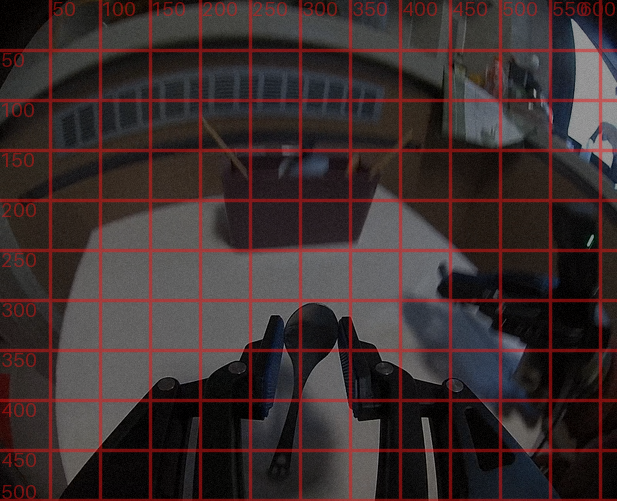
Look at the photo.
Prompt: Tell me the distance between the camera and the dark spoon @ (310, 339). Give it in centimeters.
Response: roughly 12.7 centimeters

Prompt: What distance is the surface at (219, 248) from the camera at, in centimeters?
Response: roughly 29.1 centimeters

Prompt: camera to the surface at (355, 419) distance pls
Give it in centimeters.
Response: roughly 16.2 centimeters

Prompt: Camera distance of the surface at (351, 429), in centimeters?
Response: roughly 15.6 centimeters

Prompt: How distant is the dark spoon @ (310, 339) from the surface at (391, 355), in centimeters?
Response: roughly 12.6 centimeters

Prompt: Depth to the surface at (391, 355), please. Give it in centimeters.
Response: roughly 21.1 centimeters

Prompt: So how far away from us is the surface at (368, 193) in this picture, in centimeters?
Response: roughly 27.5 centimeters

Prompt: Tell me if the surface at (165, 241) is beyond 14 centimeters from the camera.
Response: yes

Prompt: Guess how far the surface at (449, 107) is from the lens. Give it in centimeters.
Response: roughly 37.4 centimeters

